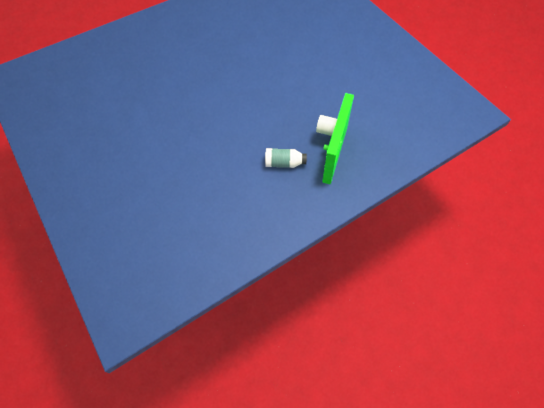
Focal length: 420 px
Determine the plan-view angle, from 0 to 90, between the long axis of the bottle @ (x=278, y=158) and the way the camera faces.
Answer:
84 deg.
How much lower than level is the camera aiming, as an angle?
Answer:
61 deg.
